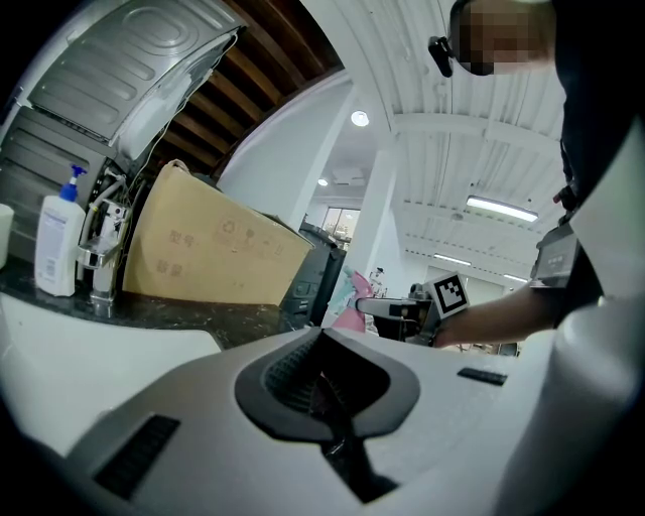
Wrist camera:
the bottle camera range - 26 centimeters
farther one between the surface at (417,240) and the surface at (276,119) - the surface at (417,240)
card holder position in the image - no card holder in this image
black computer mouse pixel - no black computer mouse in this image
